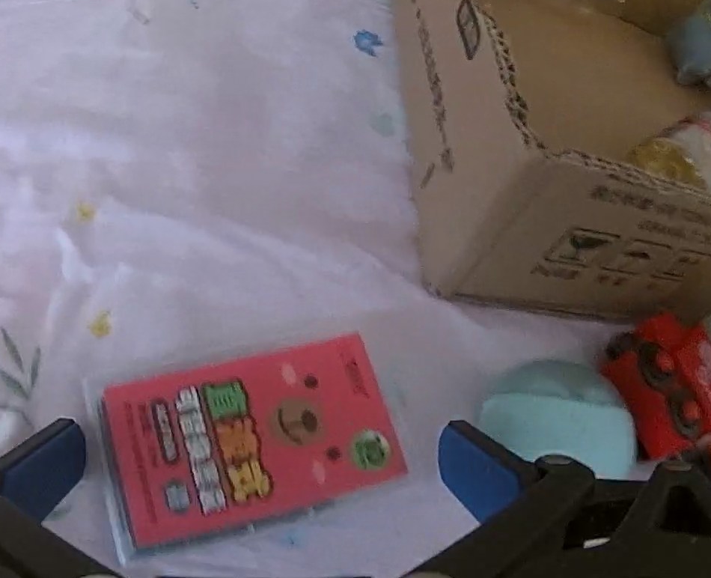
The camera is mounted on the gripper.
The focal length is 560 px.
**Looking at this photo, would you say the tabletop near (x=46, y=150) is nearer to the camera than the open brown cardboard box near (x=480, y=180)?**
no

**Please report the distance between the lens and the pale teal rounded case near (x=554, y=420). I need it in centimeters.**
about 16.0 cm

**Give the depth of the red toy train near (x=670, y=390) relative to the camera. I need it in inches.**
about 6.7 in

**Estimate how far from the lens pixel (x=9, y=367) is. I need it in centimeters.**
about 13.8 cm

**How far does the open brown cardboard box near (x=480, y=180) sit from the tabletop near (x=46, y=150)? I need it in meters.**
about 0.149 m

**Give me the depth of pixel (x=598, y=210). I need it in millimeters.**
about 146 mm

